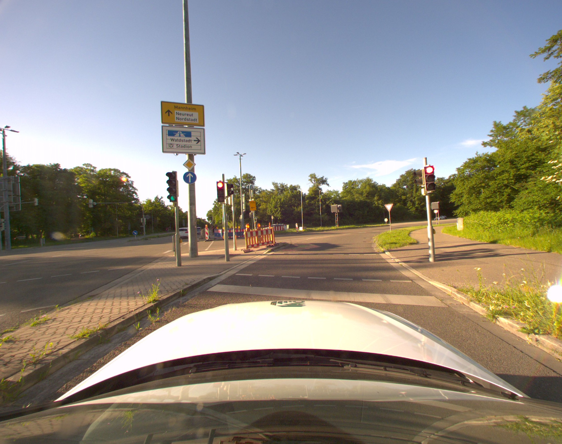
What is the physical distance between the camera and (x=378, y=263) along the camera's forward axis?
24.4ft

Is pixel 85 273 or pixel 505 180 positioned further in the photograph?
pixel 505 180

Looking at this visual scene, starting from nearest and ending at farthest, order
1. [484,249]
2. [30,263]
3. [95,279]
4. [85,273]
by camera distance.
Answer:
[95,279] < [85,273] < [484,249] < [30,263]

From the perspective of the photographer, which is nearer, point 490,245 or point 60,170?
point 490,245

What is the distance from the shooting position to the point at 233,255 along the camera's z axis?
397 inches

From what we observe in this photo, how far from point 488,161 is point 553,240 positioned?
19685mm

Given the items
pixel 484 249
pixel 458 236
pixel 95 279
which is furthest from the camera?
pixel 458 236

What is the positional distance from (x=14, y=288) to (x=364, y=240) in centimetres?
1631

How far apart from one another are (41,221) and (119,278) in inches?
2062

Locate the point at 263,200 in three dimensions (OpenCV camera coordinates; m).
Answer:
(-6.46, -5.87, 63.02)

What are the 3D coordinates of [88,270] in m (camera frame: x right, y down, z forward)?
(-7.31, 1.83, 7.83)

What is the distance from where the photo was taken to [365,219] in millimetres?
69871

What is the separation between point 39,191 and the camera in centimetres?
3976

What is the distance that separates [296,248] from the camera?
11691mm

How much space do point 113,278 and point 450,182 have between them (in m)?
31.6

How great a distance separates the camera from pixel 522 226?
1040 cm

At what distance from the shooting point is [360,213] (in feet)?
223

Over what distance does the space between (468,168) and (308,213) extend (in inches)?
1730

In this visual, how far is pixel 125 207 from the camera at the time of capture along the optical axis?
2578 inches

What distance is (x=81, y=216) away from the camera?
167ft

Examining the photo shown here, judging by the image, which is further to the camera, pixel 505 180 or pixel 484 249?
pixel 505 180

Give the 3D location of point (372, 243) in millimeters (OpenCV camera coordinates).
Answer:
(5450, 1413, 13125)

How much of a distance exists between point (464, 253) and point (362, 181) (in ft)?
245
